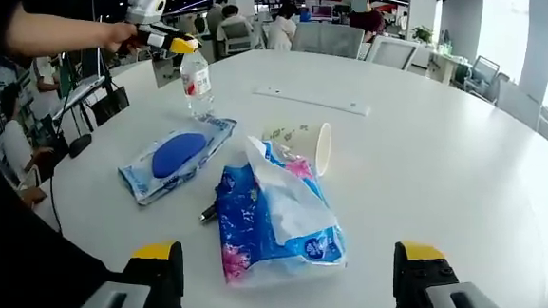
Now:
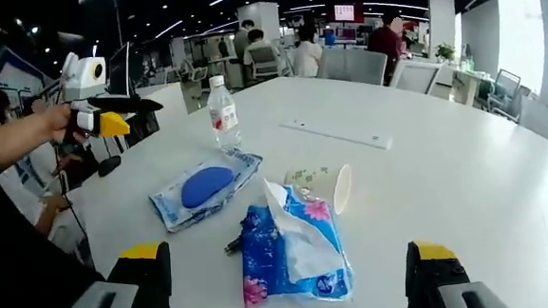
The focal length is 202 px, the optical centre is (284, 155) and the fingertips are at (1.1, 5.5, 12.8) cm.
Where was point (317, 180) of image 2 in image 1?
[297, 138]
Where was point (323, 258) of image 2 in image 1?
[312, 214]
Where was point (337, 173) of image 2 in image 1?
[318, 131]
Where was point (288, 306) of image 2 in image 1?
[274, 276]
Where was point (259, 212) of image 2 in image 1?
[235, 173]
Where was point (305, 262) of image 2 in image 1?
[292, 219]
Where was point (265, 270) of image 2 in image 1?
[246, 235]
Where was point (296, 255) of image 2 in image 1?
[282, 212]
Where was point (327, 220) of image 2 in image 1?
[310, 178]
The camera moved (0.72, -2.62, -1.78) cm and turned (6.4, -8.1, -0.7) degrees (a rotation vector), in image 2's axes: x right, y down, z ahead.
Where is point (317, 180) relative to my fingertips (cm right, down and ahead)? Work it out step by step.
In image 1: (297, 138)
Lens distortion: small
With the camera's turn undone = (297, 138) rotated by (-6.4, 8.1, 0.7) degrees = (326, 161)
Disparity in y = 161 - 180 = -19 px
Pixels from centre = 161 - 155 = 6 px
Depth = (focal length · move down - pixels from centre · move ahead) / disparity = (202 · (-2.62) - 6 · (-1.78)) / (-19) = (-529.24 - (-10.68)) / (-19) = -518.56 / (-19) = 27.3 cm
Right of the camera = (x - centre x) · depth / focal length = (317 - 284) · 27.3 / 202 = 4.5 cm
Down from the camera = (y - centre y) · depth / focal length = (180 - 155) · 27.3 / 202 = 3.4 cm
From the fingertips = (right, down, depth) - fingertips = (4.5, 3.4, 27.3) - (1.1, 5.5, 12.8) = (3.4, -2.1, 14.5) cm
Between the fingers? no
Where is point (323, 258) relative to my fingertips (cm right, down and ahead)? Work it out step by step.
In image 1: (312, 214)
Lens distortion: too large to triangulate
Estimated depth ≈ 15.2 cm
Right of the camera ≈ 3.3 cm
Down from the camera ≈ 8.6 cm
From the fingertips = (right, down, depth) - fingertips = (3.3, 8.6, 15.2) - (1.1, 5.5, 12.8) = (2.2, 3.1, 2.4) cm
Between the fingers? no
